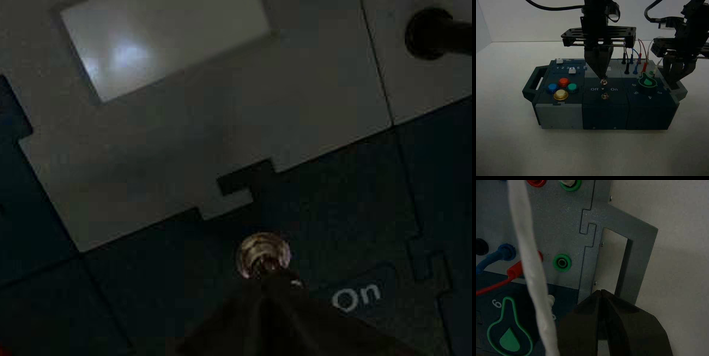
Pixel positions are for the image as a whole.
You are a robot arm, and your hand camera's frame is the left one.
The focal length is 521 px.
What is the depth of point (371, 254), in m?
0.159
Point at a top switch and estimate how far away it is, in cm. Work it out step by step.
Location: (262, 255)
Endpoints: (236, 260), (289, 246)
Apparent span = √((289 - 236)² + (260 - 246)²) = 55 px
Actual span ≈ 1.6 cm
Depth = focal length · actual span / apparent span = 521 · 1.6 / 55 = 15.2 cm
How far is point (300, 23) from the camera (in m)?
0.133
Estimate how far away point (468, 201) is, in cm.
15.7
